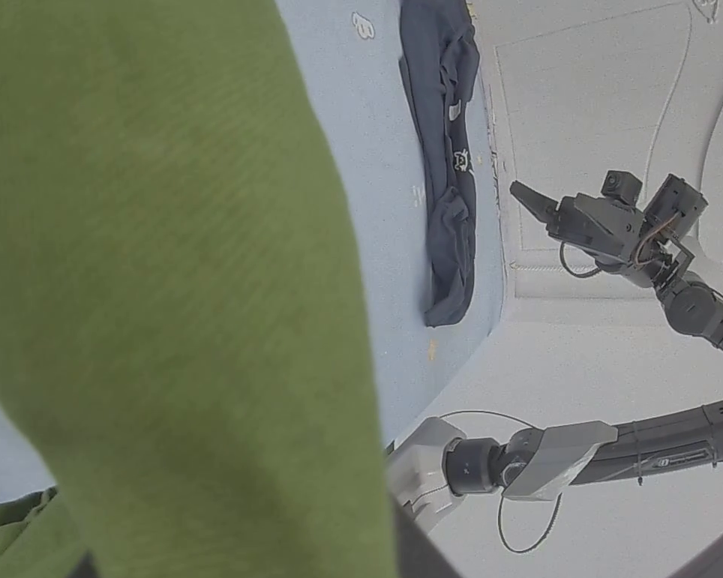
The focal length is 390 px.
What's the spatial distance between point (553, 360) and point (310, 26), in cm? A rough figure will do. Approximately 92 centimeters.
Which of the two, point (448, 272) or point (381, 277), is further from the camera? I think point (448, 272).
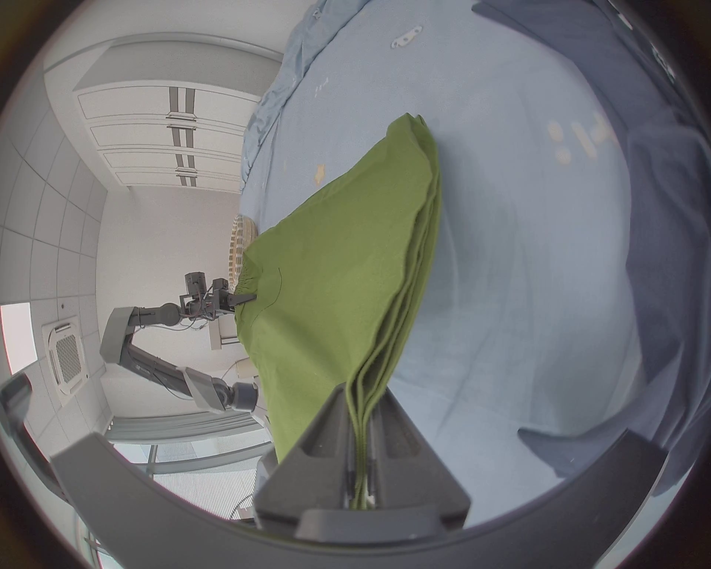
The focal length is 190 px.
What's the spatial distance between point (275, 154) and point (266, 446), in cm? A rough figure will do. Approximately 379 centimeters.
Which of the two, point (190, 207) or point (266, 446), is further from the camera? I think point (266, 446).
